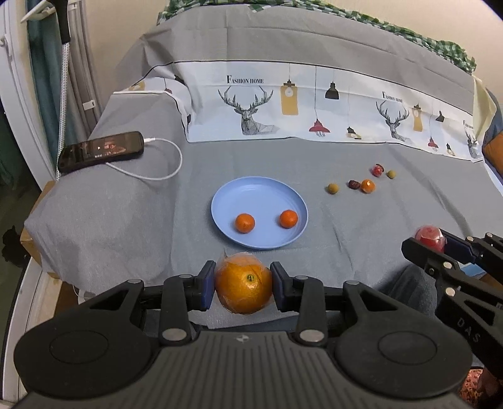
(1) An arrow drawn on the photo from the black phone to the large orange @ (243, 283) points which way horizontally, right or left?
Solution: right
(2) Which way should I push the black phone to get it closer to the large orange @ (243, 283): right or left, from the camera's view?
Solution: right
